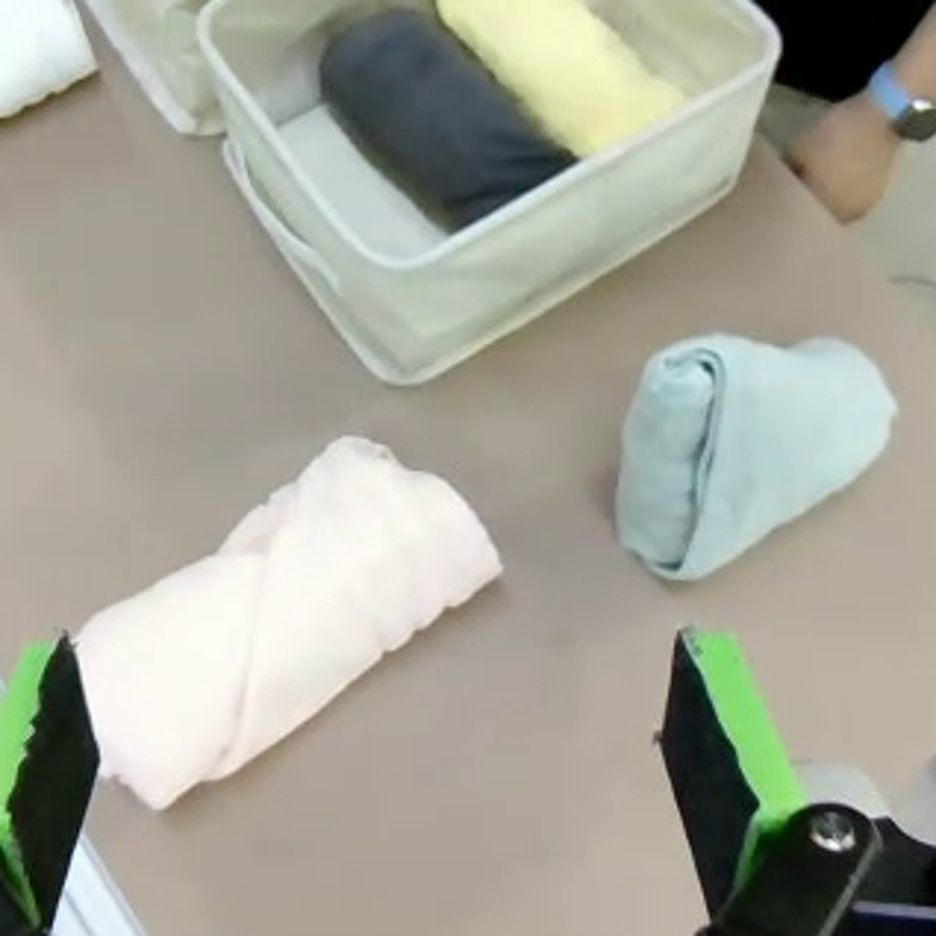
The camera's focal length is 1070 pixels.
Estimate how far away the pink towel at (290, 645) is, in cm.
53.8
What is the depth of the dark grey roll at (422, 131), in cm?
66.7
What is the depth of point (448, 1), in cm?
67.0
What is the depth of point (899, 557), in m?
0.58
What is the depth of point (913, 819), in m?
1.30
